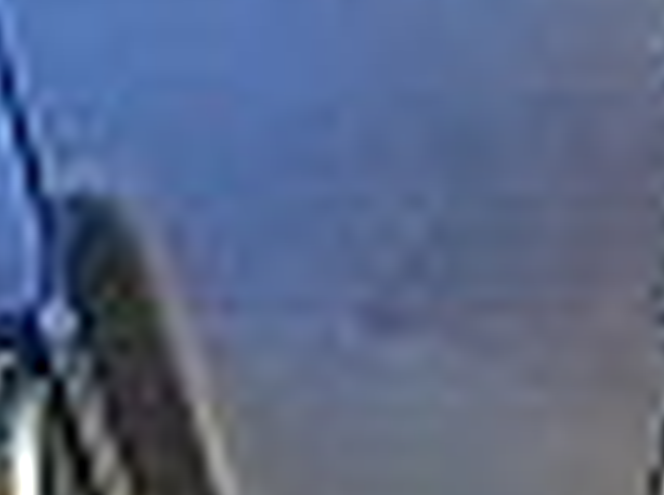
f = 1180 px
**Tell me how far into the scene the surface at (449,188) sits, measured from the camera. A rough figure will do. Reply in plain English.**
396 mm from the camera.

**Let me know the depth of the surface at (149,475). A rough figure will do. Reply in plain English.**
That's 370 mm.

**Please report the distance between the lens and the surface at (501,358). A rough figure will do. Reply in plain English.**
Looks like 383 mm.

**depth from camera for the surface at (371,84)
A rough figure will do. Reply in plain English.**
It's 406 mm away.

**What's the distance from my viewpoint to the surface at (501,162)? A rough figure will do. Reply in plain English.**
395 mm, roughly.

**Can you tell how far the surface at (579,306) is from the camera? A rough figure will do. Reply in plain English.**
Its depth is about 382 mm.

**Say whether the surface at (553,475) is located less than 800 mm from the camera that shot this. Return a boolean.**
True

